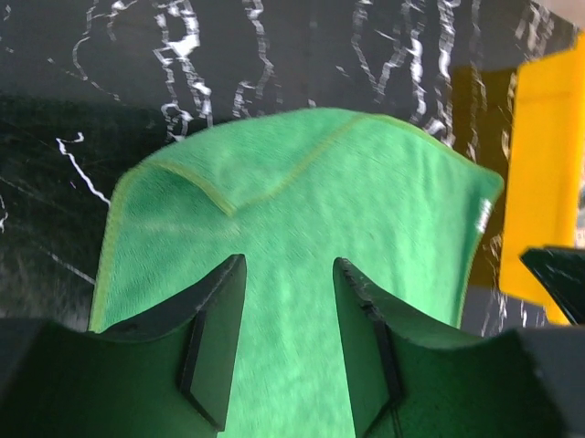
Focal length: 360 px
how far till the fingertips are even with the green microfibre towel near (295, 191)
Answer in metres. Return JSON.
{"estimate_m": 0.072}
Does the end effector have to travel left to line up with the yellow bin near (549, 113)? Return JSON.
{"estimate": false}
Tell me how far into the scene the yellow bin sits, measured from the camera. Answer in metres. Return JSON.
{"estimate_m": 0.303}
